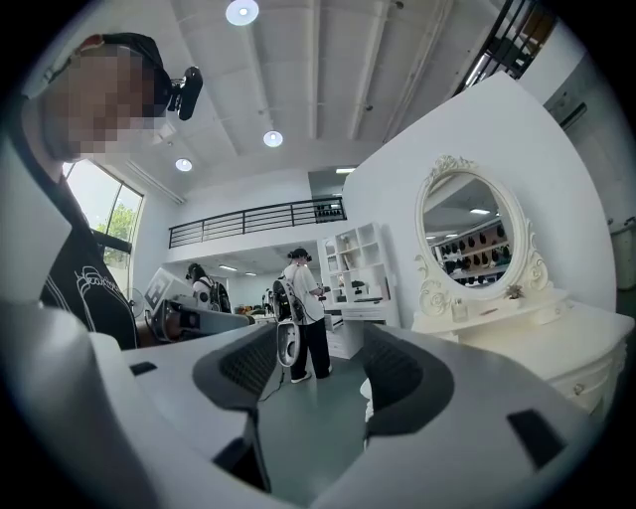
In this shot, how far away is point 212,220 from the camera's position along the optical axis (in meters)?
4.23

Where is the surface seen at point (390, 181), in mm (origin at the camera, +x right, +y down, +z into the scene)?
(1089, -1069, 2034)

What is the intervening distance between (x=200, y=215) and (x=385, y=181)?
214.73 inches

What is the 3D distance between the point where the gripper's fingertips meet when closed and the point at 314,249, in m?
4.20

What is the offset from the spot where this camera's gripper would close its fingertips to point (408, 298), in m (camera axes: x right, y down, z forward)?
(1.219, 0.578, 1.677)

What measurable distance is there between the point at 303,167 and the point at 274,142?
133.2 cm

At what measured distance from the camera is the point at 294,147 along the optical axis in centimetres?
474.4

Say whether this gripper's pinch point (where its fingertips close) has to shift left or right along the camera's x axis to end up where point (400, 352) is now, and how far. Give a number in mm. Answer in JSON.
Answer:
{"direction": "right", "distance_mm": 43}

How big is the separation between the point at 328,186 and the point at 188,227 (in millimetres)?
5006

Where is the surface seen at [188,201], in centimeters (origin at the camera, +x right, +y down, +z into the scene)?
(-473.0, -183.2, 429.0)

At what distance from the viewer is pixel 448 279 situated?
1.773 ft

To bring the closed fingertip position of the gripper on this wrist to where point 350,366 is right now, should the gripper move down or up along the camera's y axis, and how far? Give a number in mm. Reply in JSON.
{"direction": "down", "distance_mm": 1452}

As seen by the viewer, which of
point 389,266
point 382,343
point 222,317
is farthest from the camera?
point 389,266

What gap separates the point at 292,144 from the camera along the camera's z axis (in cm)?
464.3

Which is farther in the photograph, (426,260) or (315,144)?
(315,144)

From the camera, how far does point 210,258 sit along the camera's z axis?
4.26 metres

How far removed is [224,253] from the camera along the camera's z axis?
4.03 metres

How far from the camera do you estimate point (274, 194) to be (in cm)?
450.7

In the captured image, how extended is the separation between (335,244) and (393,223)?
0.99 m

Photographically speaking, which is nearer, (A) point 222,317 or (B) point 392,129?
(A) point 222,317

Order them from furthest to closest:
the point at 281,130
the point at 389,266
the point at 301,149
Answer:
the point at 301,149 → the point at 281,130 → the point at 389,266

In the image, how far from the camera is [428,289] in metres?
0.60

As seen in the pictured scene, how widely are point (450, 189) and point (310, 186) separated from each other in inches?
155.31

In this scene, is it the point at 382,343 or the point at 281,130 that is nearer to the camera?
the point at 382,343

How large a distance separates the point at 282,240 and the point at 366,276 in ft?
7.88

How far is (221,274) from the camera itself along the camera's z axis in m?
5.26

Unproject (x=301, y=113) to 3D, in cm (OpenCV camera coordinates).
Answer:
(-51.2, -420.4, 360.2)
